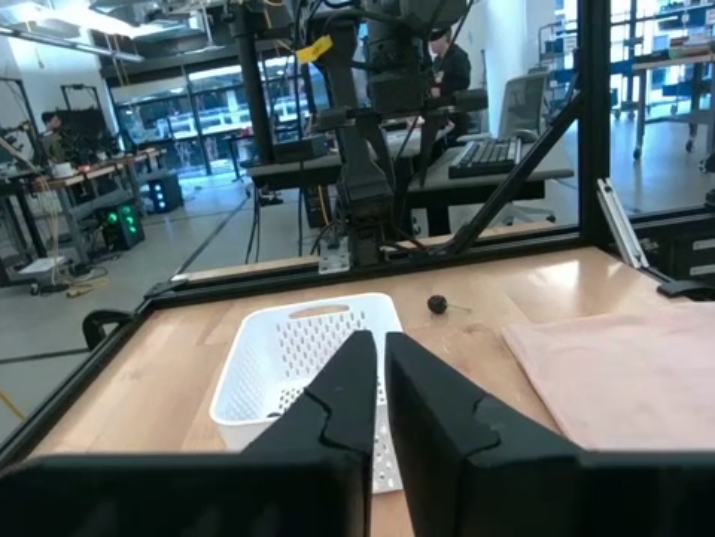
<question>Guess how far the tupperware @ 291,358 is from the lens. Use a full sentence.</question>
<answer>The distance between the lens and the tupperware @ 291,358 is 50.4 cm.</answer>
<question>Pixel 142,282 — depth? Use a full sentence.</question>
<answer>From where the picture was taken, pixel 142,282 is about 332.4 cm away.</answer>
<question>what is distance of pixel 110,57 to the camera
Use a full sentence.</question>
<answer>The camera sees pixel 110,57 at a depth of 457.0 cm.</answer>
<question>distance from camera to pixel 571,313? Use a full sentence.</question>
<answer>Looking through the camera, pixel 571,313 is about 58.0 cm away.</answer>
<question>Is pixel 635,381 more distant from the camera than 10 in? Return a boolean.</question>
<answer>True</answer>
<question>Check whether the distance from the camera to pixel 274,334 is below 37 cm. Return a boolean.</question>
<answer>False</answer>
